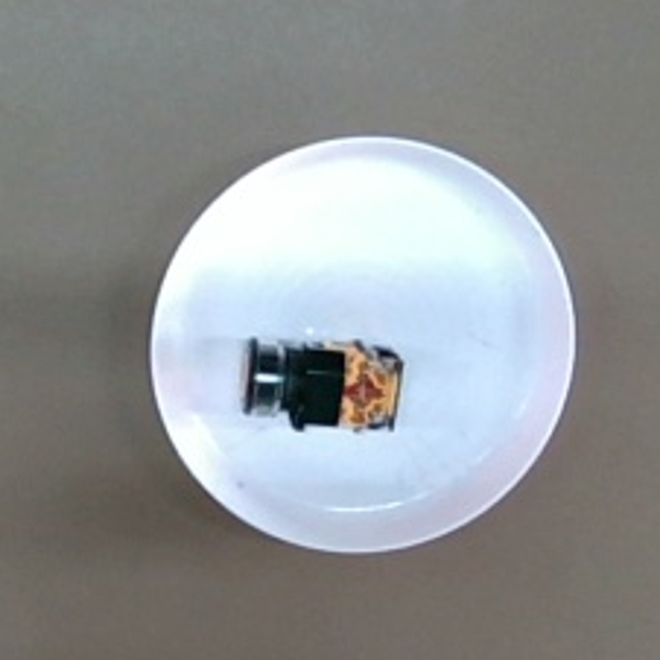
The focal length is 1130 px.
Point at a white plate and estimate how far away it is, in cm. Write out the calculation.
Position in the image: (384, 240)
Edges: (153, 344), (573, 344)
Size in pixels = 573 - 153 = 420 px
Physical size ≈ 18.4 cm
Depth = focal length × physical size / size in pixels = 1130 × 18.4 / 420 = 49.5 cm
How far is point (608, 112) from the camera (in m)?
0.48
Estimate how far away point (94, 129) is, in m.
0.48
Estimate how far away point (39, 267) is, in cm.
49.6
